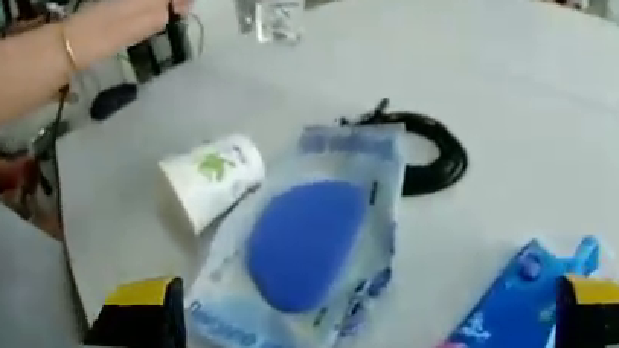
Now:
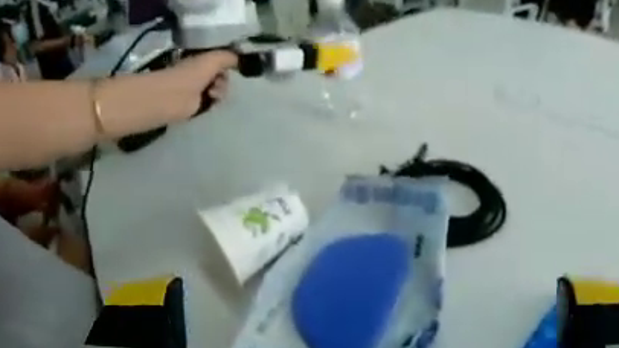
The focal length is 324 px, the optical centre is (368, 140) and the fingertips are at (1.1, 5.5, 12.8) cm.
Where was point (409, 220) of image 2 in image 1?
[365, 167]
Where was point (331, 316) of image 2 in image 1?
[284, 263]
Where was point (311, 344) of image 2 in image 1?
[264, 290]
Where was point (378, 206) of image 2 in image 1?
[335, 155]
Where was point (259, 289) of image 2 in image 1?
[215, 237]
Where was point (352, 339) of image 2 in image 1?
[305, 286]
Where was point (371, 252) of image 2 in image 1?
[326, 199]
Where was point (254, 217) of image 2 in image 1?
[210, 163]
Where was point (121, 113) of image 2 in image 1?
[90, 47]
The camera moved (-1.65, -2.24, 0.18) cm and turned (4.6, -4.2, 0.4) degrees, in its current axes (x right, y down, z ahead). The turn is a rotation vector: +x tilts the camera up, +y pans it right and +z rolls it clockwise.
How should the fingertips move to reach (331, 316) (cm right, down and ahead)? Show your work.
In image 1: (284, 263)
Lens distortion: too large to triangulate
Estimated depth ≈ 19.8 cm
Right of the camera ≈ -2.5 cm
Down from the camera ≈ 12.1 cm
From the fingertips = (right, down, depth) − fingertips = (-2.5, 12.1, 19.8) − (1.1, 5.5, 12.8) = (-3.6, 6.6, 7.0) cm
Would the fingertips close on that exact spot? no
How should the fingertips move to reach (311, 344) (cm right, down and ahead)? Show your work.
In image 1: (264, 290)
Lens distortion: too large to triangulate
Estimated depth ≈ 18.3 cm
Right of the camera ≈ -3.8 cm
Down from the camera ≈ 13.6 cm
From the fingertips = (right, down, depth) − fingertips = (-3.8, 13.6, 18.3) − (1.1, 5.5, 12.8) = (-4.9, 8.1, 5.5) cm
Would the fingertips close on that exact spot? no
